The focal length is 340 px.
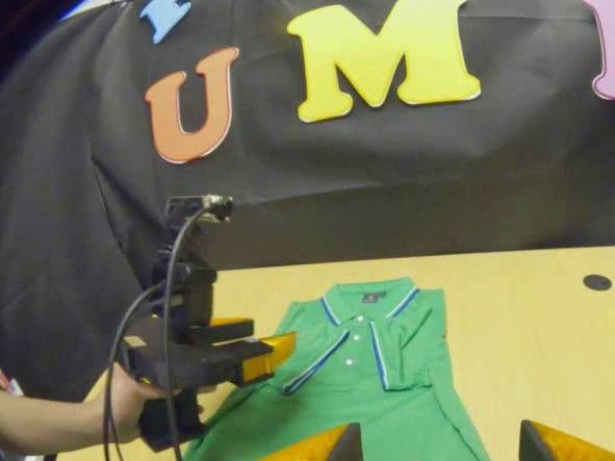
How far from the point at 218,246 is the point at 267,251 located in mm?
149

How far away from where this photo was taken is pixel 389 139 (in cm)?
60.2

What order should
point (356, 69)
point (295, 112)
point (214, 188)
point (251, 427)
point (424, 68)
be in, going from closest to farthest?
1. point (251, 427)
2. point (424, 68)
3. point (356, 69)
4. point (295, 112)
5. point (214, 188)

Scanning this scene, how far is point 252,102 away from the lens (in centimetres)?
68.2

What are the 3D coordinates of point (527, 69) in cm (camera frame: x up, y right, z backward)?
(35.5, 34.1, -43.9)

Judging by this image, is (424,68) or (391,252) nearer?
(424,68)

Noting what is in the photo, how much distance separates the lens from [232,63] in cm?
66.6

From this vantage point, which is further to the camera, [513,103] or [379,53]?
[379,53]

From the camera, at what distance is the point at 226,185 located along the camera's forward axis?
0.773 metres

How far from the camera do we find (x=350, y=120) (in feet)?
2.031

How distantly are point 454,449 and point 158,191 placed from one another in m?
0.909

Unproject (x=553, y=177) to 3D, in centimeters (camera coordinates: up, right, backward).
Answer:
(13.6, 44.2, -49.7)

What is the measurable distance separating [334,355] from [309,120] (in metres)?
0.498

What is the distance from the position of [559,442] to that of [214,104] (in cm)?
83.7

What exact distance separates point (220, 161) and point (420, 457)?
2.429ft

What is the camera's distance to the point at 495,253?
2.004 ft

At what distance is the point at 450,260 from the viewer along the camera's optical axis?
63.3 cm

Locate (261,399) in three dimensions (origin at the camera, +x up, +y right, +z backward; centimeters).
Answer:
(-24.9, -8.1, -40.3)

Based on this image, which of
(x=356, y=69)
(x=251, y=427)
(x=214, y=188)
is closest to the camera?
(x=251, y=427)

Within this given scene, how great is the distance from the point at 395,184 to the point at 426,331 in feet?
1.087

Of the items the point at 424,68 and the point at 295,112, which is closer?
the point at 424,68

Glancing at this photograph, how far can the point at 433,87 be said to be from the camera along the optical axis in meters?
0.530

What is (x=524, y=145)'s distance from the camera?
1.629 ft
